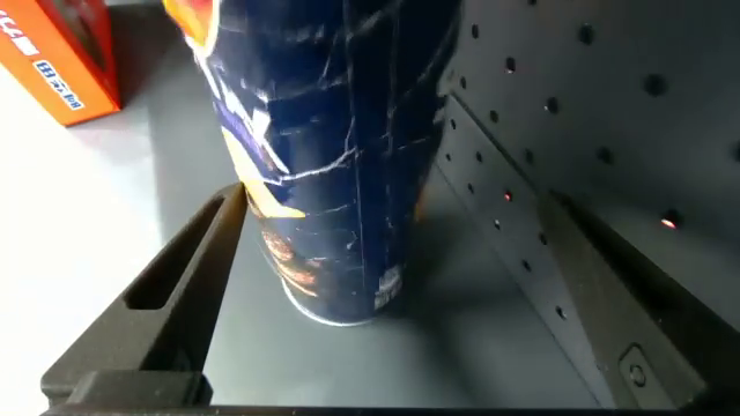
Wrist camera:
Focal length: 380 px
(1) Report the depth value at the chips can @ (335, 150). [meters] Return JSON.
Solution: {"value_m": 0.082}
(2) How far away from the viewer does pixel (557, 230) sit, in meters? Return JSON.
Solution: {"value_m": 0.108}
(3) camera to pixel (214, 232) distance pls
[meters] Return JSON.
Solution: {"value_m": 0.096}
(4) What's the length of the vector from pixel (557, 230) to pixel (313, 297), in meters? Return JSON.
Solution: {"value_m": 0.094}
(5) Quick check: how far is the chips can @ (335, 150) from pixel (214, 232), in meters? Return JSON.
Solution: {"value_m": 0.039}
(6) Need the farther of pixel (385, 320) and pixel (592, 284) from the camera. Return JSON.
Solution: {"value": "pixel (385, 320)"}
(7) Which sits in front relative to the camera, pixel (67, 207) or pixel (313, 297)? Return JSON.
Solution: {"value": "pixel (313, 297)"}
